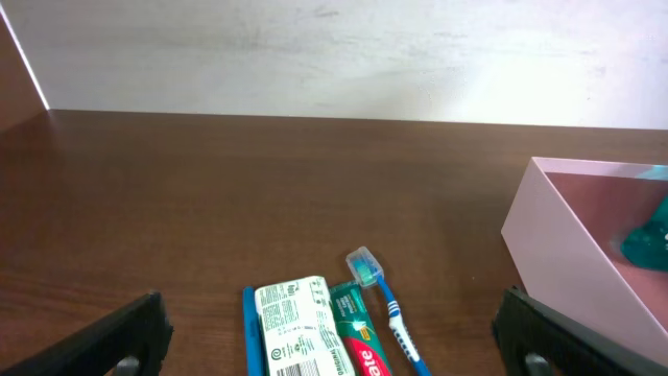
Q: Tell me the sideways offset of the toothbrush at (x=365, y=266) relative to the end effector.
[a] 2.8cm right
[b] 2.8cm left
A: [a] 2.8cm right
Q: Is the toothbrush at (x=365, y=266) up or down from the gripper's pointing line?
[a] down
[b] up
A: [a] down
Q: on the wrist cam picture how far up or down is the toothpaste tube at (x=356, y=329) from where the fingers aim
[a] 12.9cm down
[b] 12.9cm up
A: [a] 12.9cm down
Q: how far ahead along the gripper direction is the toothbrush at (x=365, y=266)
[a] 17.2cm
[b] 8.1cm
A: [a] 17.2cm
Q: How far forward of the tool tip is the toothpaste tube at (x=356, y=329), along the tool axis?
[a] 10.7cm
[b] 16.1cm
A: [a] 10.7cm
